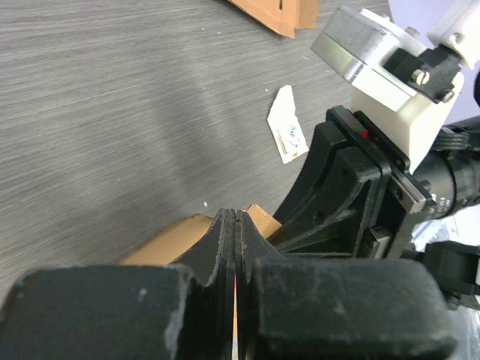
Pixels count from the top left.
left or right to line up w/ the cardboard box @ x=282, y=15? Right.
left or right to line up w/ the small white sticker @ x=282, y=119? Right.
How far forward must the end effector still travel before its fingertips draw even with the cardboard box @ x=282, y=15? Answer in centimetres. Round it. 35 cm.
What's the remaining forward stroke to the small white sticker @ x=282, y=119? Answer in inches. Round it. 9 in.
